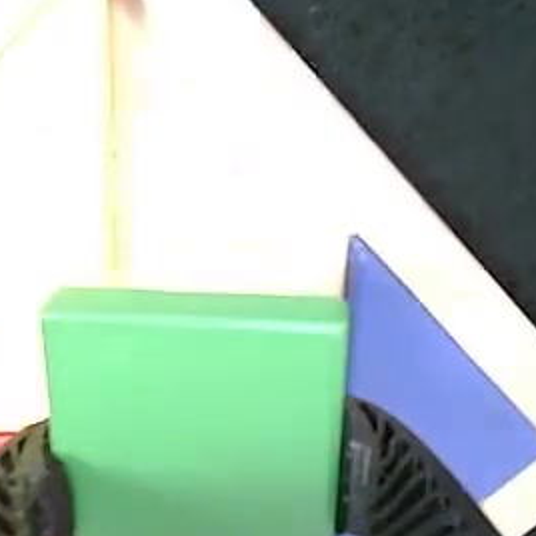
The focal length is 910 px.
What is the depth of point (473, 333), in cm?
15.1
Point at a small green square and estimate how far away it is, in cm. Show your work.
Position in the image: (195, 403)
Edge pixels: (52, 420), (340, 432)
Apparent size = √((340 − 52)² + (432 − 420)²) = 288 px
Real size ≈ 3.8 cm
Distance from the camera = focal length × real size / apparent size = 910 × 3.8 / 288 = 12.0 cm
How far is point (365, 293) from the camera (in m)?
0.146
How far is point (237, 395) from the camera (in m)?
0.116
